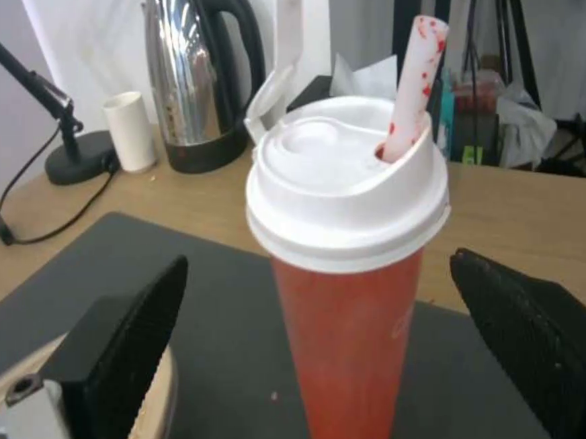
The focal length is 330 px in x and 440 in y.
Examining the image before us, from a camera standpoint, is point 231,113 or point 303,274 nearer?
point 303,274

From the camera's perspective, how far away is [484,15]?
213.7 cm

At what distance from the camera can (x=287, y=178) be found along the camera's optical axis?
13.6 centimetres

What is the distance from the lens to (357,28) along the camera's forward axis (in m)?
0.585

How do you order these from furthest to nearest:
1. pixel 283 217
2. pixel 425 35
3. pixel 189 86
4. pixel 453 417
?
pixel 189 86 > pixel 453 417 > pixel 283 217 > pixel 425 35

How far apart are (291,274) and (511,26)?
2437 mm

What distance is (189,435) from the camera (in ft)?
0.874

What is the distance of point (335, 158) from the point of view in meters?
0.140

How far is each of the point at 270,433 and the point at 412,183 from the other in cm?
20.7

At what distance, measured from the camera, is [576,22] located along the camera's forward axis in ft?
6.579

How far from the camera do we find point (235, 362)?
308mm

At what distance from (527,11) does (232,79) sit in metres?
2.380

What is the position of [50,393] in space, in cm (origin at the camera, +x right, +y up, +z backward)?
(-5.1, -2.7, -6.7)

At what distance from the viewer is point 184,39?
19.62 inches

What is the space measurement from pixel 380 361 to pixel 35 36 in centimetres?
109.5

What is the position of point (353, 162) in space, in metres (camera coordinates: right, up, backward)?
(0.025, 0.018, -0.135)

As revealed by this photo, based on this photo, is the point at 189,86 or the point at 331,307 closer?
the point at 331,307

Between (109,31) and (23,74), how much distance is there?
20.5 centimetres

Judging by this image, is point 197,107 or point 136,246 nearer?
point 136,246

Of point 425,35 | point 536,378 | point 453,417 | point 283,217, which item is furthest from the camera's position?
point 453,417

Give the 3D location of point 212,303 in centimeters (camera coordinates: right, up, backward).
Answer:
(-9.1, -7.1, -36.4)

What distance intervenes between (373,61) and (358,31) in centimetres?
9.0

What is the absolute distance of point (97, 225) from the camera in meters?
0.500
